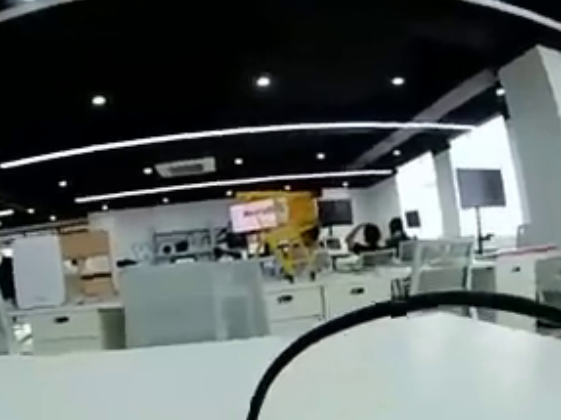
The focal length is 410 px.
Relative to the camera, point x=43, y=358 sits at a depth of 0.66 m.
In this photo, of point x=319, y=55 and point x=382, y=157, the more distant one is point x=382, y=157.
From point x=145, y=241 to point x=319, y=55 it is 3.11 m.
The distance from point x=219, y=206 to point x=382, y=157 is 2.40 m.
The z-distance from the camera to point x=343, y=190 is 5.78 m.
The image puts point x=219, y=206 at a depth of 5.36 m.
